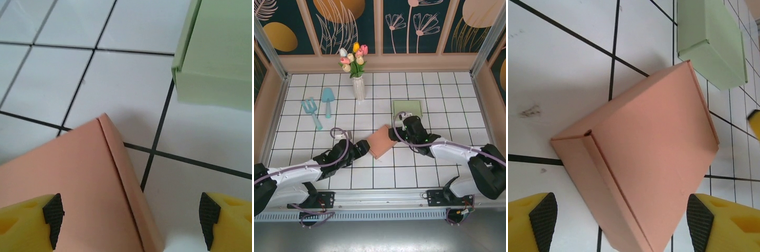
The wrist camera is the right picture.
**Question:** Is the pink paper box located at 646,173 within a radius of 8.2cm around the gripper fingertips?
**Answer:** yes

